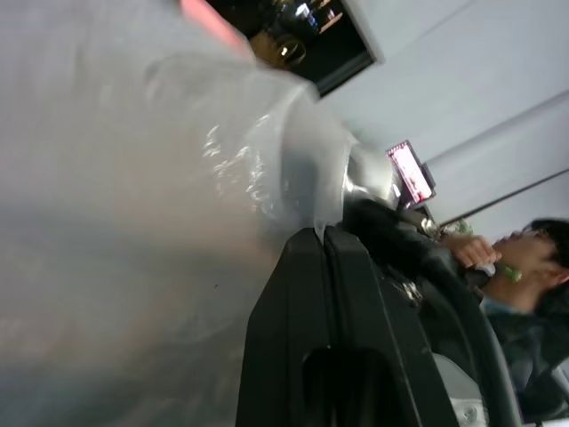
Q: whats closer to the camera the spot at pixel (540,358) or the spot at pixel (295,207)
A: The spot at pixel (295,207).
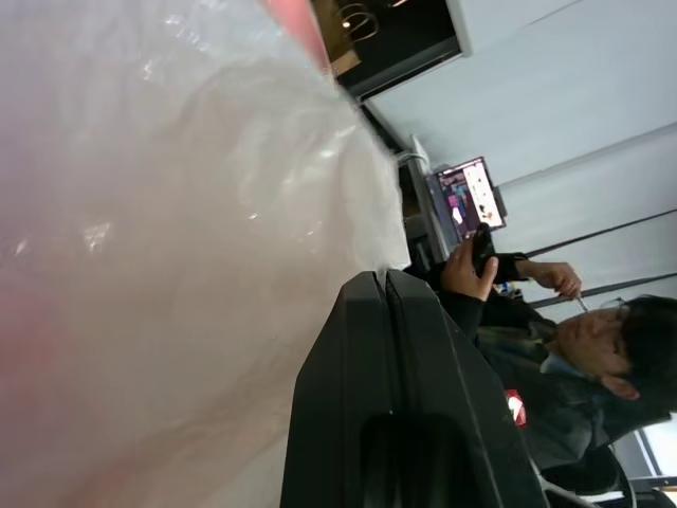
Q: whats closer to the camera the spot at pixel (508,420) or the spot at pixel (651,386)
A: The spot at pixel (508,420).
